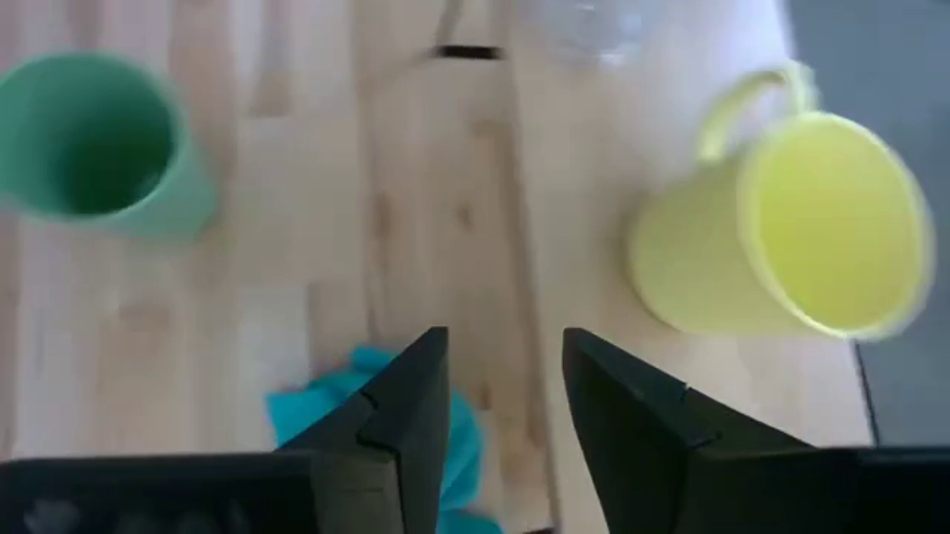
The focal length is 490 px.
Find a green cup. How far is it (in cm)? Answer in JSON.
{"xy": [100, 157], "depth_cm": 29.4}
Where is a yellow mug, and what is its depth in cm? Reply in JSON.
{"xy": [780, 246], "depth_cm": 22.5}
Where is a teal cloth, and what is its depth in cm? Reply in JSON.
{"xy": [299, 408], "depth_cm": 31.5}
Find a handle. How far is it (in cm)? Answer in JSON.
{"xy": [790, 76], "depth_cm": 19.9}
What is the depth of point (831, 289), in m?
0.201
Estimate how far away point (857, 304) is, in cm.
18.8
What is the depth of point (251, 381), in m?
0.335
